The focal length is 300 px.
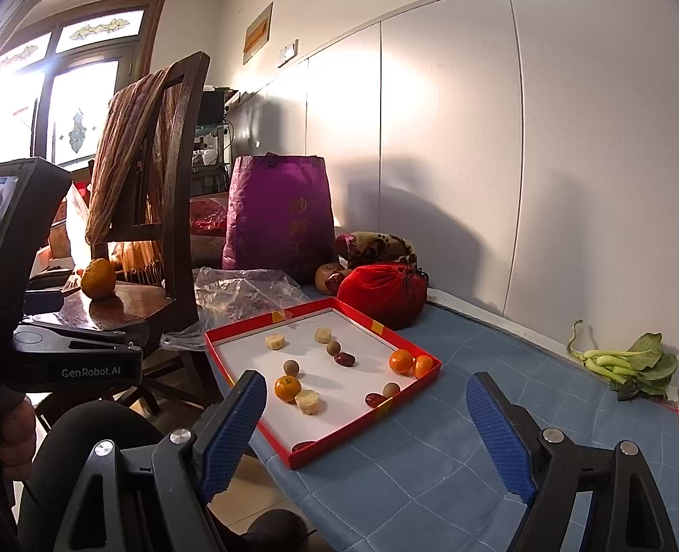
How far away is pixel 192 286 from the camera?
1.733 feet

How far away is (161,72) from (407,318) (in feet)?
2.465

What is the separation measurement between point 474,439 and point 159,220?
70.8cm

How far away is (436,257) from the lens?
67.4cm

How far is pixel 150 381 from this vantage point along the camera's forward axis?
0.709 metres

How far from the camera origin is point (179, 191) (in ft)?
1.540

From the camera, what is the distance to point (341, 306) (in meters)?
0.571

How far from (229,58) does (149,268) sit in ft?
6.488

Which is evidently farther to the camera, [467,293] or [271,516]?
[467,293]

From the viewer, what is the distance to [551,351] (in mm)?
420

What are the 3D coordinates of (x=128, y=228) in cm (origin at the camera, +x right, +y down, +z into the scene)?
(-45.3, -10.6, 51.7)

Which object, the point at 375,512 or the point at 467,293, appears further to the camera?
the point at 467,293

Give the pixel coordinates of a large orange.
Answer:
(98, 277)

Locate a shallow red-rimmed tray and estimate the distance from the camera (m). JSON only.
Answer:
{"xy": [407, 397], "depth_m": 0.359}

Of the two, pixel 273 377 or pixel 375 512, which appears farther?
pixel 273 377

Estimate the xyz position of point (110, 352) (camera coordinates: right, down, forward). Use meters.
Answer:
(-0.117, 0.036, 0.115)

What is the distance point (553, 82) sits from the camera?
1.153ft

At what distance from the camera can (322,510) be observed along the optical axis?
0.213 metres

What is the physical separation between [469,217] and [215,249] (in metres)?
0.647
